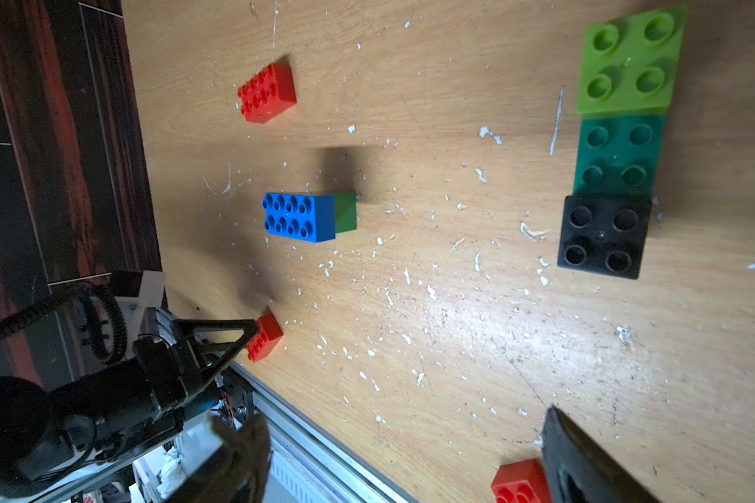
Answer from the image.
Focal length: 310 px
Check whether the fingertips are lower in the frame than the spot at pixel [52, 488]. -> no
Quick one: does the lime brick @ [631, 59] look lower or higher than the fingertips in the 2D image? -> higher
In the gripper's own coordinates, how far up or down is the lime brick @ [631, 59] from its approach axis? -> up by 97 millimeters
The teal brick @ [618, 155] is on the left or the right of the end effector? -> right
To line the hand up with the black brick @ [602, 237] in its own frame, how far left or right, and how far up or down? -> right by 85 millimeters, up by 34 millimeters
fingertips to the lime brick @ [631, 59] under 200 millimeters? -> yes
